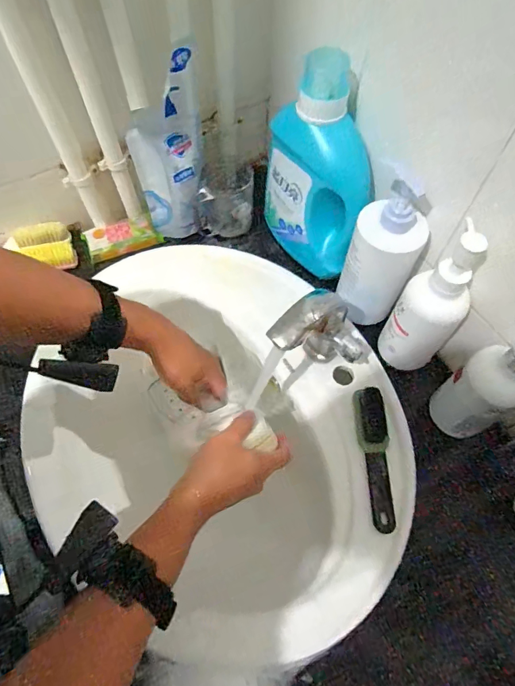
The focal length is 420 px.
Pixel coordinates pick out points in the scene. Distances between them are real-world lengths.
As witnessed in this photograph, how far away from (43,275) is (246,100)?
45.9 cm

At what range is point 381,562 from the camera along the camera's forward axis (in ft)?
1.48

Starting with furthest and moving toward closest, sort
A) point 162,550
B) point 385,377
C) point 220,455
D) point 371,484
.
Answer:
point 385,377 → point 371,484 → point 220,455 → point 162,550

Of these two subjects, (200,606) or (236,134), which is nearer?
(200,606)

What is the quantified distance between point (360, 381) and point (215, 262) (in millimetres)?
272

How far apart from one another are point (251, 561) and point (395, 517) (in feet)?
0.55

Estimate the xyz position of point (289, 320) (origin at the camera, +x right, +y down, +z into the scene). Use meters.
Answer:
(0.034, -0.024, 0.443)

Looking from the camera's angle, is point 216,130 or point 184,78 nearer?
point 184,78

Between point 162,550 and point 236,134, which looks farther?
point 236,134

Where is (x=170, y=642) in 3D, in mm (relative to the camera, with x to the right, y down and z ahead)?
(-88, 304, 430)

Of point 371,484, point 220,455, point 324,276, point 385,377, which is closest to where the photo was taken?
point 220,455

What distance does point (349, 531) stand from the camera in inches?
18.56

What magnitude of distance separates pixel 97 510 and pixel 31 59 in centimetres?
51.6

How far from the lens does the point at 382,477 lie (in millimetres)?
492

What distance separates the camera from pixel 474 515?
1.604 ft

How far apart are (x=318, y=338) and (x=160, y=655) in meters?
0.38

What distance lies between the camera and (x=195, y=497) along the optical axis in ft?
1.28

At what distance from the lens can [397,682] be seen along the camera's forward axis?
1.374 feet

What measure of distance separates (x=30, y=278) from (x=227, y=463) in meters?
0.24

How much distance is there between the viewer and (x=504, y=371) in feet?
1.42

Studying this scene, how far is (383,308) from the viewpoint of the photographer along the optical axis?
0.56 metres

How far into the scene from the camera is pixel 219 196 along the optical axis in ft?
2.01

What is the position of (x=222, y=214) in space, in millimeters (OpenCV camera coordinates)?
(-54, -195, 640)
